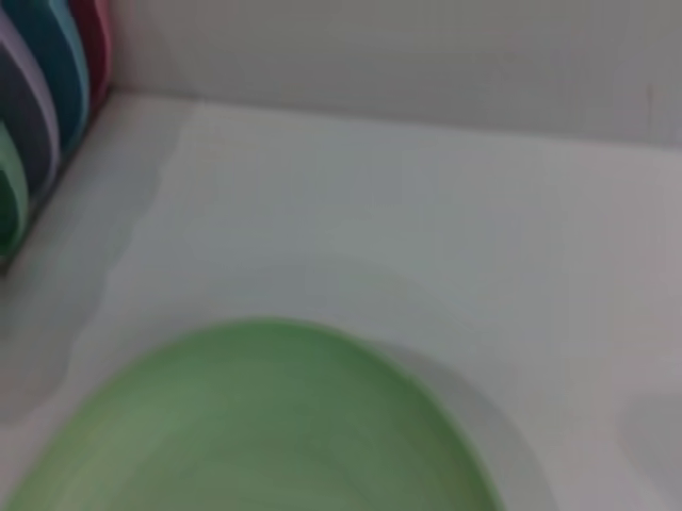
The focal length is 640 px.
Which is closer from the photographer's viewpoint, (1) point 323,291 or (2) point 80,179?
(1) point 323,291

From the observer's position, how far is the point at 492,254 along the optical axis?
32.3 centimetres

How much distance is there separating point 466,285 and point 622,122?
5.11 inches

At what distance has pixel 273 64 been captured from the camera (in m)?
0.393

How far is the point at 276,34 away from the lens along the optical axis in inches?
14.81

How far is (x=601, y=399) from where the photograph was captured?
10.78 inches

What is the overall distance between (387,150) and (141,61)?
0.573 ft

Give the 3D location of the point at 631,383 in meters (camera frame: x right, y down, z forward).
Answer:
(0.120, 0.054, 0.276)

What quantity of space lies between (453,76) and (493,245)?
10.4 centimetres

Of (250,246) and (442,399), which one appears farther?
(250,246)

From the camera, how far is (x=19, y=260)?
0.375 meters

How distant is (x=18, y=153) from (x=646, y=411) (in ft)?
1.063

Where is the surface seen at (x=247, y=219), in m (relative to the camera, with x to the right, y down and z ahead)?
(-0.057, -0.021, 0.364)

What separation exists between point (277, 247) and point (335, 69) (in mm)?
115

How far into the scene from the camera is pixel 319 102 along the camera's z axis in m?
0.402

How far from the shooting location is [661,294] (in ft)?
0.973

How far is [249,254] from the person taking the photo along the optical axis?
34.9 cm

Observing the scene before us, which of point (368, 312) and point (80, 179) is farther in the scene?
point (80, 179)

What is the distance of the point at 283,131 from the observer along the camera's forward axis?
1.316 ft

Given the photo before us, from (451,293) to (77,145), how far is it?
0.267 metres

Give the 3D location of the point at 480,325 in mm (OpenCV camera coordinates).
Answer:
(62, 32, 302)
